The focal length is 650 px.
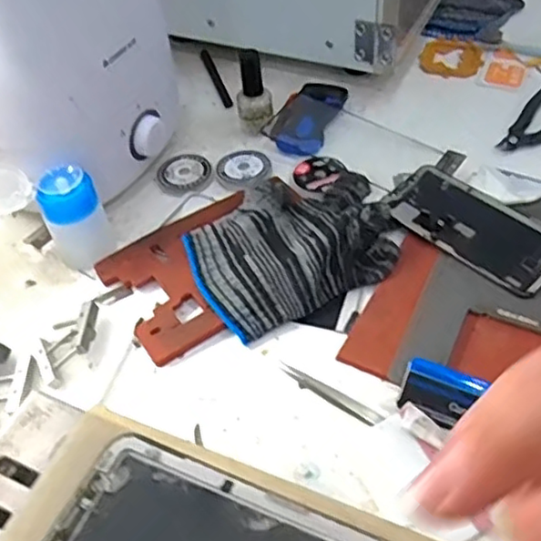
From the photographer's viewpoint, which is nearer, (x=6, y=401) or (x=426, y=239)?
(x=6, y=401)

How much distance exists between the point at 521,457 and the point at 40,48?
15.84 inches

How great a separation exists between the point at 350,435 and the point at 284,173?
9.73 inches

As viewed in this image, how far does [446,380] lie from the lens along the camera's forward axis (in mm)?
402

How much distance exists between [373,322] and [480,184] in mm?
153

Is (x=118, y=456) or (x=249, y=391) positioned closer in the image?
(x=118, y=456)

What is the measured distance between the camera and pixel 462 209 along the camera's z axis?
0.50m

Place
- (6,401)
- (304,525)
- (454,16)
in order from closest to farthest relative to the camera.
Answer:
(304,525), (6,401), (454,16)

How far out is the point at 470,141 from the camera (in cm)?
56.7

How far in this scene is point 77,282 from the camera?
0.50 metres

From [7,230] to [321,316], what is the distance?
0.896 ft

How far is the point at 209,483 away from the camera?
0.23m

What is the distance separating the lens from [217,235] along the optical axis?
0.49 m

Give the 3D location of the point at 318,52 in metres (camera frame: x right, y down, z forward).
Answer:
(0.046, -0.211, 0.624)

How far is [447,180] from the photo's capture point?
0.52 metres

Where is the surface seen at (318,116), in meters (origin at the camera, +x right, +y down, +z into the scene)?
(0.044, -0.142, 0.596)

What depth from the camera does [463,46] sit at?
26.20 inches

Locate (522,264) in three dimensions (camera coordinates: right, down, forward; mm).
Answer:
(179, -4, 457)

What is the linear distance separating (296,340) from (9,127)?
249 mm

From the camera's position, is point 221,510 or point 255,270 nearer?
point 221,510

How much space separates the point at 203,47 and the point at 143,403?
418mm

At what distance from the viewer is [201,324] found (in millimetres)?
462

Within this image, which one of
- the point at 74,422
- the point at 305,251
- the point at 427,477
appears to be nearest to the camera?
the point at 427,477
